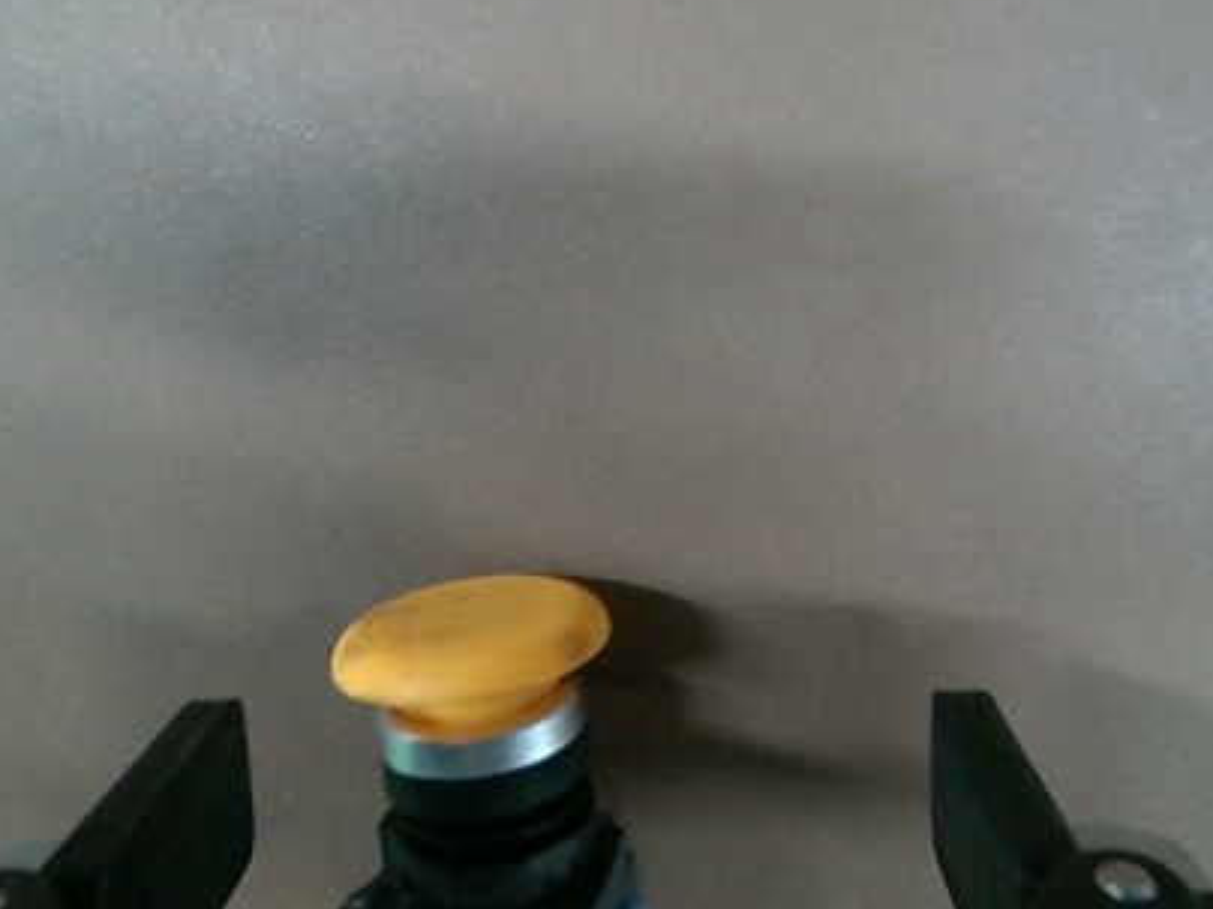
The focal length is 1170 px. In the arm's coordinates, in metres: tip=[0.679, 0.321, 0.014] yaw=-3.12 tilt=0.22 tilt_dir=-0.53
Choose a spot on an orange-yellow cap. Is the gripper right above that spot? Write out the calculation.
Orange-yellow cap: pixel (472, 640)
Spot straight below the gripper: (590, 715)
Gap right in the image ≈ -0.014 m
Gap up in the image ≈ 0.013 m
Image right, in the arm's axes = (cos(yaw), sin(yaw)) = (cos(-3.12), sin(-3.12)) = (-1.000, -0.022)
Image up, in the arm's axes = (-sin(yaw), cos(yaw)) = (0.022, -1.000)
Move = gap right × image right + gap up × image up = -0.014 × (-1.000, -0.022) + 0.013 × (0.022, -1.000) = (0.014, -0.013) m
Goal = tip + move = (0.679, 0.321) + (0.014, -0.013) = (0.693, 0.308) m
Length of the move = √(0.014² + (-0.013)²) = 0.019 m
Lined up (within 0.02 m)? 0.019 < 0.02, so yes
